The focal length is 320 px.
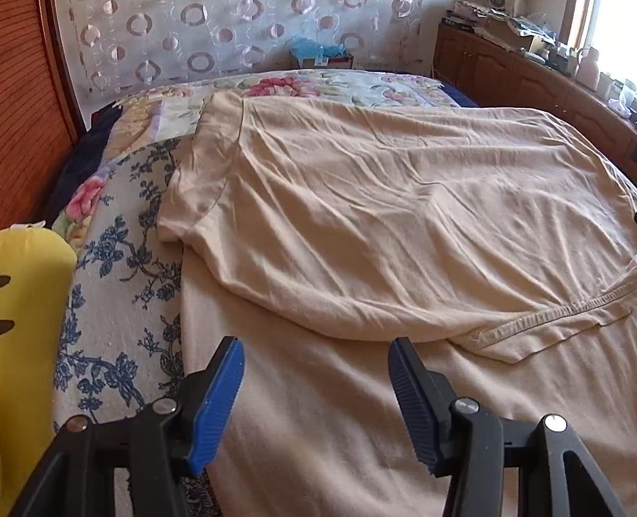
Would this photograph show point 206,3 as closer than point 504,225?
No

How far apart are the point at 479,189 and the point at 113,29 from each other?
6.539 feet

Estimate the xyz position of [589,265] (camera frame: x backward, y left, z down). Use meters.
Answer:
(-0.185, -0.216, 0.005)

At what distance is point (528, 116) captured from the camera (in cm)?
33.2

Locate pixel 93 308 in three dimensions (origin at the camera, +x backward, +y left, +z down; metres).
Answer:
(-0.152, 0.132, 0.029)

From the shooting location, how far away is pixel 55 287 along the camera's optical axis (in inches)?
11.48

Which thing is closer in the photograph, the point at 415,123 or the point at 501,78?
the point at 415,123

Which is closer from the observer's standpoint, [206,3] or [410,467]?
[410,467]

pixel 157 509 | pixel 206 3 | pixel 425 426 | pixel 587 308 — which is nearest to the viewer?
pixel 157 509

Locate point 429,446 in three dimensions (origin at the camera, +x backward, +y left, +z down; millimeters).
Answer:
(-67, -28, 48)

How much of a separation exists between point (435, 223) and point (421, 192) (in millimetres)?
40

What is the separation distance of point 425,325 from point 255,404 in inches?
3.35

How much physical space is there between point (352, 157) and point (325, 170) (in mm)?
29

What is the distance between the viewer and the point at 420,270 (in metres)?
0.171

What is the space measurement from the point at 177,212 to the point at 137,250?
38 mm

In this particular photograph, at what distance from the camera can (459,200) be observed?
0.216 metres

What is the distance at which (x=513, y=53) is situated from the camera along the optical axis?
1166mm

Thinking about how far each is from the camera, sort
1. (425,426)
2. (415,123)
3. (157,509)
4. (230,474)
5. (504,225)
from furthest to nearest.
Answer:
(415,123) > (504,225) > (230,474) > (425,426) > (157,509)

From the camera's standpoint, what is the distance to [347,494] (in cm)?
9.4

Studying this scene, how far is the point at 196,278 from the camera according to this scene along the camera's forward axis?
163 mm

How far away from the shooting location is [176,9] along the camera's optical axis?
47.51 inches

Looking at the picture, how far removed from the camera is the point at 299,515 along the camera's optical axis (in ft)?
0.285

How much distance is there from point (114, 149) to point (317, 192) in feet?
2.338
